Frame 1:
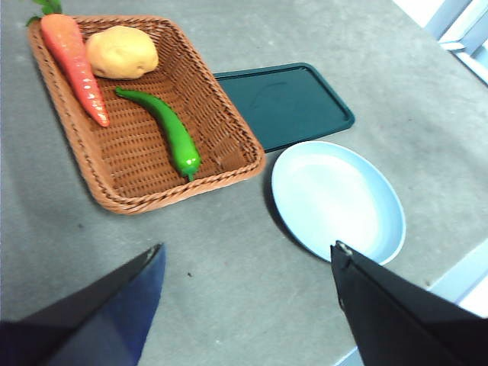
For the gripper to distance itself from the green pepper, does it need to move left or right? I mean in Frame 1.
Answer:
right
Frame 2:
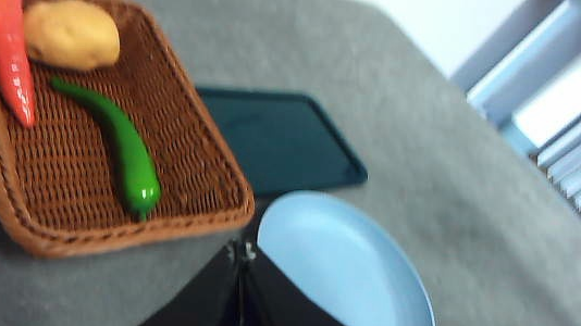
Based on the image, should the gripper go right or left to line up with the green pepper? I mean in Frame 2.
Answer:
left
